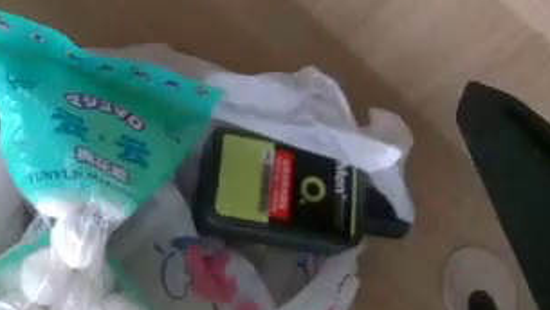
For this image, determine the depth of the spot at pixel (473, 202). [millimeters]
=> About 485 millimeters.
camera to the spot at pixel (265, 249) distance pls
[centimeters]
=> About 38.1 centimeters.
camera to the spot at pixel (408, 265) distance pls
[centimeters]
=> About 44.1 centimeters.
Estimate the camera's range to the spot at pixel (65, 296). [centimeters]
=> About 27.6 centimeters.
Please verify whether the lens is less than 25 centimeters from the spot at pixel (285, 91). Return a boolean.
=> False
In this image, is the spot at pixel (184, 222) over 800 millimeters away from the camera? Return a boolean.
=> False
